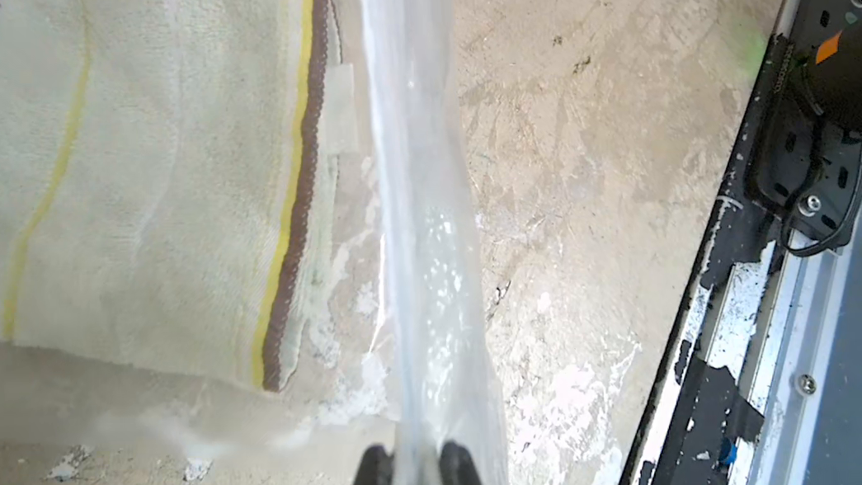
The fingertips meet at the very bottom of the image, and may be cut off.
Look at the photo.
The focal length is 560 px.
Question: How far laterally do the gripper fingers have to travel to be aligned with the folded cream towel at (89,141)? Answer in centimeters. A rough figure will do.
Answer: Left: 13cm.

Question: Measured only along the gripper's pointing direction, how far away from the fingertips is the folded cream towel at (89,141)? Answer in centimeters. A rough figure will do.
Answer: Around 14cm.

